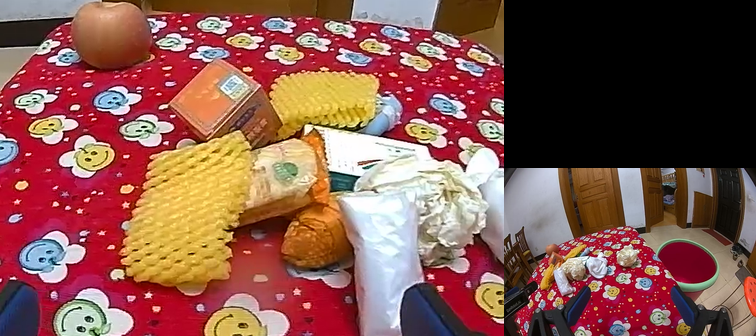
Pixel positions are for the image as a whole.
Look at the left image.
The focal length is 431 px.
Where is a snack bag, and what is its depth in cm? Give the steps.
Position in the image: (284, 180)
Opposite edges: (270, 145), (287, 215)
Size in the image = sqrt((287 - 270)^2 + (215 - 145)^2) = 72 px
Actual size ≈ 3.9 cm
Distance from the camera = focal length * actual size / size in the image = 431 * 3.9 / 72 = 23.3 cm
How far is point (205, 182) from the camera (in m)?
0.219
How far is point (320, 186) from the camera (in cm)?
21.2
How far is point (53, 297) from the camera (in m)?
0.196
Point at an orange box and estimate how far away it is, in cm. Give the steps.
Position in the image: (224, 103)
Opposite edges: (204, 141), (260, 84)
Size in the image = sqrt((260 - 204)^2 + (141 - 84)^2) = 80 px
Actual size ≈ 4.6 cm
Distance from the camera = focal length * actual size / size in the image = 431 * 4.6 / 80 = 24.8 cm
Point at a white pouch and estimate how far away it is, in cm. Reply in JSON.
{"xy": [381, 268], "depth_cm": 17.1}
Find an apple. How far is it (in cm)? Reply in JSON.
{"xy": [110, 33], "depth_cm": 36.5}
